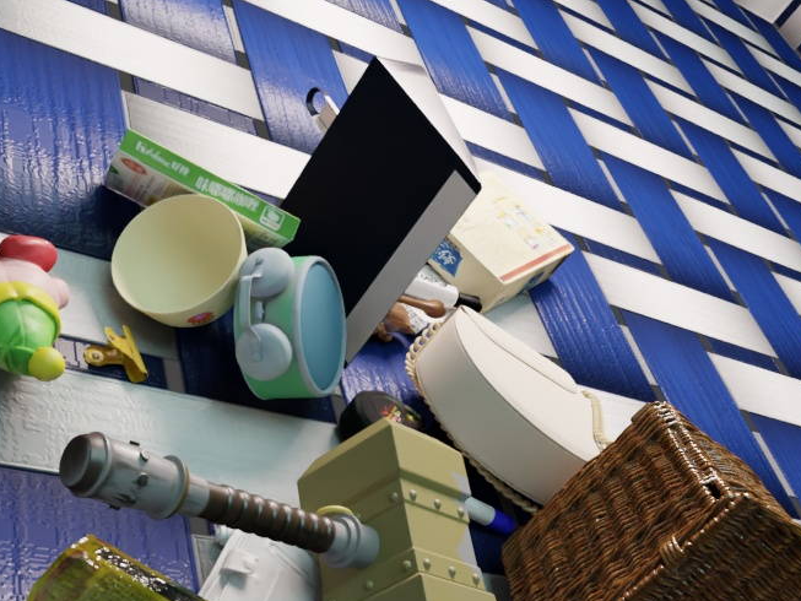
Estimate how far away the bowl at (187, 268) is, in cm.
98.1
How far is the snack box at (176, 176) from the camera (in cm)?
103.6
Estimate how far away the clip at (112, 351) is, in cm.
91.4
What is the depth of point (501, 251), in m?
1.333
